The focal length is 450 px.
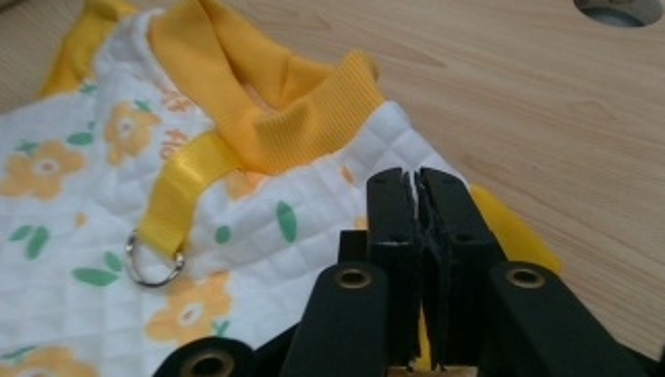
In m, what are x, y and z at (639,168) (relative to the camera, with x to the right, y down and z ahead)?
(0.126, -0.008, 0.174)

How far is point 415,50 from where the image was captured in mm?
236

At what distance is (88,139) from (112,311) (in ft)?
0.255

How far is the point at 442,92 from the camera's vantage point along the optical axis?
214mm

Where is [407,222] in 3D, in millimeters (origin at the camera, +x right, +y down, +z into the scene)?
(14, 6, 81)

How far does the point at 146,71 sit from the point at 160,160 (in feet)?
0.171

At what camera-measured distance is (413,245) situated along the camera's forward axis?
0.247 feet

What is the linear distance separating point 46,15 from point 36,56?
0.045m

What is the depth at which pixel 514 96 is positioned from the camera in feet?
0.679

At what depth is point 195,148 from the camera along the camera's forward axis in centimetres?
16.1

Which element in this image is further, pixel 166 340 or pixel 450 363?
pixel 166 340

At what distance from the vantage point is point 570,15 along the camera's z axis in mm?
243

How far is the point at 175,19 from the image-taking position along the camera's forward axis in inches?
7.50

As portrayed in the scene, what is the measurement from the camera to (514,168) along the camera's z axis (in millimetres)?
181

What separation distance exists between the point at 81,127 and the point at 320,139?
10.6 centimetres

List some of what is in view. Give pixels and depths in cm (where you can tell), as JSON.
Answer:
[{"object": "orange strap", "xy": [185, 189], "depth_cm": 15.5}, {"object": "collar", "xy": [276, 100]}, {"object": "metal ring", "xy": [154, 259]}]

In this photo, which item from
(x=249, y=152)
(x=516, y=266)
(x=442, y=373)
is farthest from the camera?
(x=249, y=152)

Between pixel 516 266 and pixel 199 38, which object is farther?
pixel 199 38
